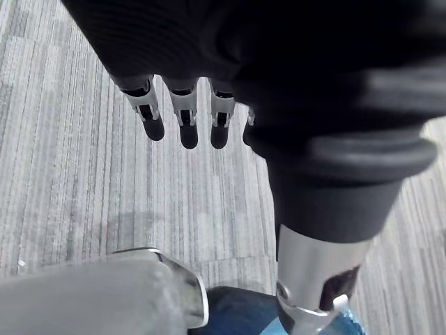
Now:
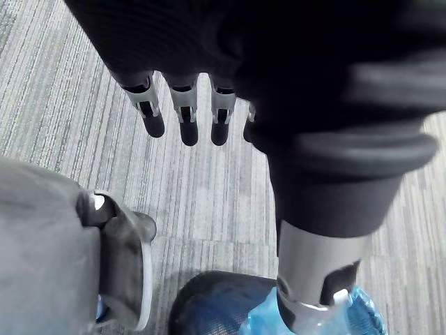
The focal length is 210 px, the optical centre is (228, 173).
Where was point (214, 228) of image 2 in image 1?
[217, 248]
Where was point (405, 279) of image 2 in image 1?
[399, 263]
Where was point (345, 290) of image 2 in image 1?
on the gripper
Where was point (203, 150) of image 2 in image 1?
[199, 177]
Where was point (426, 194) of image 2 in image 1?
[414, 179]
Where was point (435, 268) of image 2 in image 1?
[428, 248]
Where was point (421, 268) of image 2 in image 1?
[414, 250]
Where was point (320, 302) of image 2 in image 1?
on the gripper
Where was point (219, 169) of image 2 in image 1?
[215, 192]
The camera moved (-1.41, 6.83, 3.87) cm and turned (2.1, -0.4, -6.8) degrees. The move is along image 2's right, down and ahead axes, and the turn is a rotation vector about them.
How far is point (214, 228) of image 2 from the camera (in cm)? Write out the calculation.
Same point in image 1: (217, 248)
Lens distortion: small
Without the rotation = (217, 248) rotated by (-2.1, 0.4, 6.8) degrees = (209, 255)
Disparity in y = 255 - 228 = 27 px
Pixels from centre = 255 - 173 = 82 px
Depth = (focal length · move down - pixels from centre · move ahead) / disparity = (210 · 6.83 - 82 · 3.87) / 27 = (1434.3 - 317.34) / 27 = 1116.96 / 27 = 41.4 cm
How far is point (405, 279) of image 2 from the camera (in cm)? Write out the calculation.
Same point in image 1: (399, 263)
Lens distortion: small
Without the rotation = (399, 263) rotated by (-2.1, 0.4, 6.8) degrees = (392, 293)
Disparity in y = 293 - 279 = 14 px
Pixels from centre = 293 - 173 = 120 px
Depth = (focal length · move down - pixels from centre · move ahead) / disparity = (210 · 6.83 - 120 · 3.87) / 14 = (1434.3 - 464.4) / 14 = 969.9 / 14 = 69.3 cm
